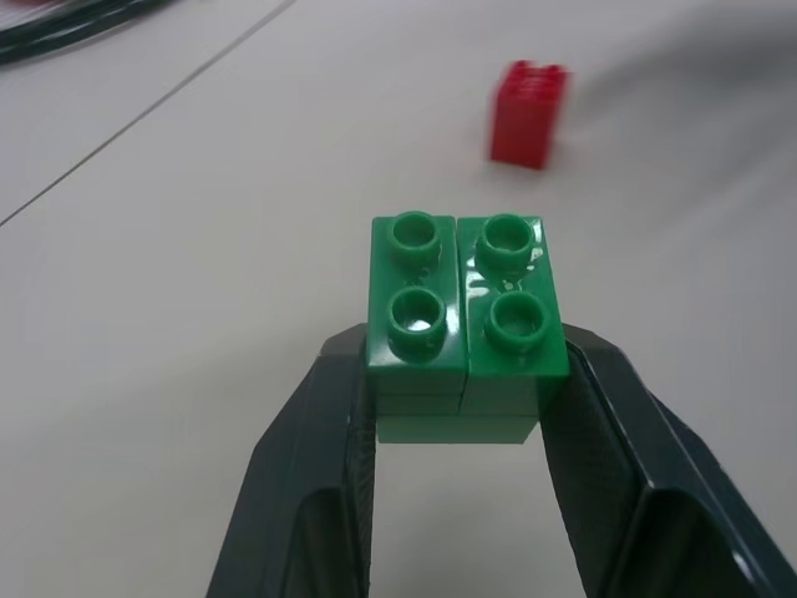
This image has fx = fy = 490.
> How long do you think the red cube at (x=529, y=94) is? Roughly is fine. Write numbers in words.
Four centimetres
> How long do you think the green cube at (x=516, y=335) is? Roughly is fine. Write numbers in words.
Four centimetres
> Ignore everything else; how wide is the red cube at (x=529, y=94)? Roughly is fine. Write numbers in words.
Three centimetres
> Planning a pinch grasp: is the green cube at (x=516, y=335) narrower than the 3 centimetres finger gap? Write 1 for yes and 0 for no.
1
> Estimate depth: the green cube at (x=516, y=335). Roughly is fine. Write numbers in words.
Eight centimetres
